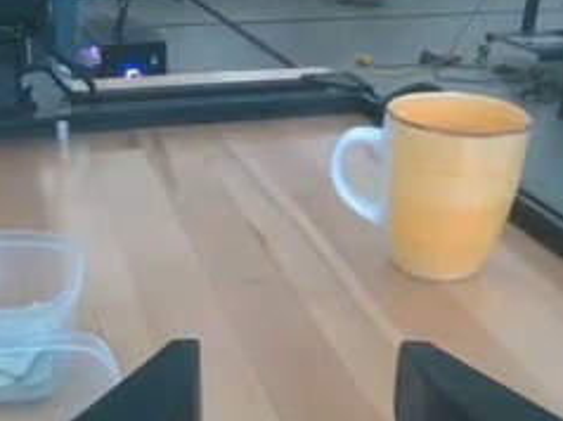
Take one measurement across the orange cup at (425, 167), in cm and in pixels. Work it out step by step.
True size ≈ 12.0 cm
Opposite edges: (397, 266), (447, 93)
Size in pixels = √((447 − 397)² + (266 − 93)²) = 180 px
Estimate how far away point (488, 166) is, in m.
0.453
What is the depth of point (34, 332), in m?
0.337
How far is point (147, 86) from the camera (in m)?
0.861
